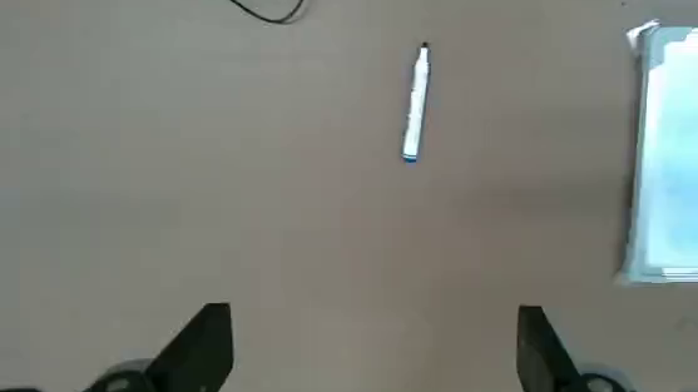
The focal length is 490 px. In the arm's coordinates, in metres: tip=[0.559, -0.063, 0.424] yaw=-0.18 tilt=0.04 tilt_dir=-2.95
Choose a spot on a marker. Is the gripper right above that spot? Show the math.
Marker: pixel (414, 104)
Going straight down, the gripper lands at: (414, 147)
Offset right in the image ≈ -0.001 m
Offset up in the image ≈ 0.050 m
Image right, in the arm's axes = (cos(yaw), sin(yaw)) = (cos(-0.18), sin(-0.18)) = (0.984, -0.179)
Image up, in the arm's axes = (-sin(yaw), cos(yaw)) = (0.179, 0.984)
Move = offset right × image right + offset up × image up = -0.001 × (0.984, -0.179) + 0.050 × (0.179, 0.984) = (0.008, 0.049) m
Target = tip + move = (0.559, -0.063) + (0.008, 0.049) = (0.567, -0.014) m
Length of the move = √(0.008² + 0.049²) = 0.050 m
Lined up (within 0.02 m)? 0.050 ≥ 0.02, so no
